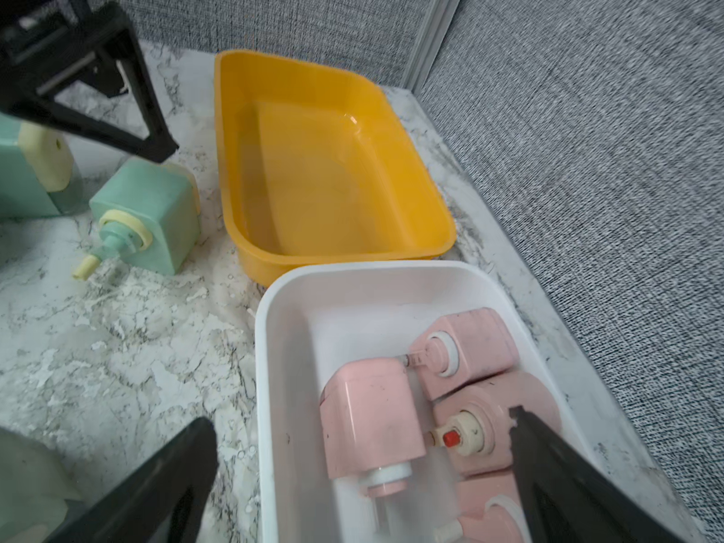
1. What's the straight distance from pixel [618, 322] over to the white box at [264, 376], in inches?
18.4 inches
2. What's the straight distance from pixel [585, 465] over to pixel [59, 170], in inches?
15.8 inches
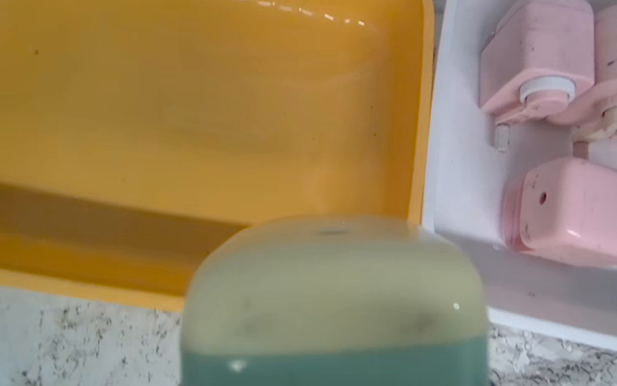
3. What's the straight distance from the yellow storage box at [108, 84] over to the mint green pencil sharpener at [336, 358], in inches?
12.4 inches
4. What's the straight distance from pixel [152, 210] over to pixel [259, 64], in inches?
5.2 inches
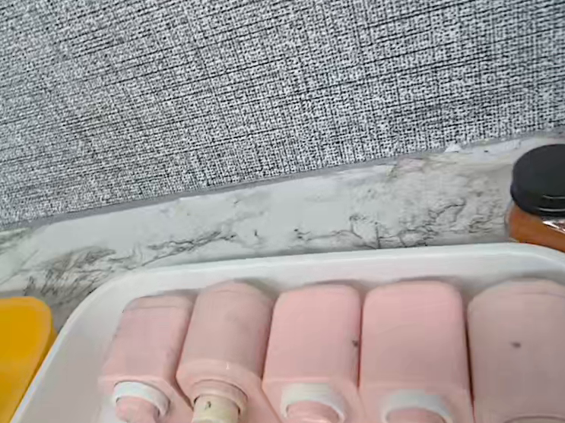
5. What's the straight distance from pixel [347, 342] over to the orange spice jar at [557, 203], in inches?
5.1 inches
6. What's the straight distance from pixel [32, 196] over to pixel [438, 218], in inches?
21.1 inches
